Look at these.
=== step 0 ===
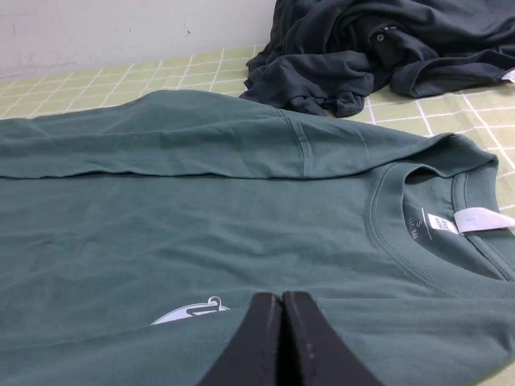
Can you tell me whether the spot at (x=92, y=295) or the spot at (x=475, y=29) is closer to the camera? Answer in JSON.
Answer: {"value": "spot at (x=92, y=295)"}
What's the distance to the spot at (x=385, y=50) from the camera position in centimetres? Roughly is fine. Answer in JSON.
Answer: {"value_cm": 56}
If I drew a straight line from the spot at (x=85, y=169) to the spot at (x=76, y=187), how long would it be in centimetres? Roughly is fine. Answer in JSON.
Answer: {"value_cm": 2}
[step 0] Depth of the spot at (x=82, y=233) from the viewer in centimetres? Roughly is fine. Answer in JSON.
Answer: {"value_cm": 41}
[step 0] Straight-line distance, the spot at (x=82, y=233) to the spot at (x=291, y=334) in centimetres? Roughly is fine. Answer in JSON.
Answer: {"value_cm": 35}
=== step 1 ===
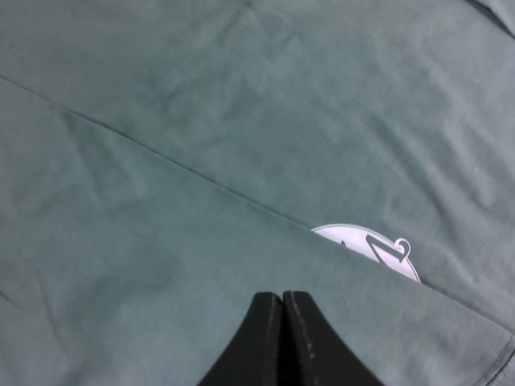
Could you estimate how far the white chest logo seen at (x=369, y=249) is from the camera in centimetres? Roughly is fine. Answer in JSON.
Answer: {"value_cm": 27}
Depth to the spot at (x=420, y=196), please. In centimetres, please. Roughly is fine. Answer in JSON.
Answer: {"value_cm": 28}
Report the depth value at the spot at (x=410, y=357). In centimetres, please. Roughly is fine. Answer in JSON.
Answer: {"value_cm": 25}
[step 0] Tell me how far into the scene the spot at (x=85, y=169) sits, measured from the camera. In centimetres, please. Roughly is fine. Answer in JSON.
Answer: {"value_cm": 48}
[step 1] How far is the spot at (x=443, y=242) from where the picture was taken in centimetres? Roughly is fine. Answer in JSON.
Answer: {"value_cm": 27}
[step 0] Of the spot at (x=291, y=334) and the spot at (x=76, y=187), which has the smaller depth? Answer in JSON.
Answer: {"value": "spot at (x=291, y=334)"}
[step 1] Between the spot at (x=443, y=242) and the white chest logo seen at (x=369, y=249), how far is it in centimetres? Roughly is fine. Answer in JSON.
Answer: {"value_cm": 4}
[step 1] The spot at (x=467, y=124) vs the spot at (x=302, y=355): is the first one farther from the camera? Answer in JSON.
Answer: {"value": true}
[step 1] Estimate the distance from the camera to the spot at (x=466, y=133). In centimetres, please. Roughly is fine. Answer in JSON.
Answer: {"value_cm": 29}
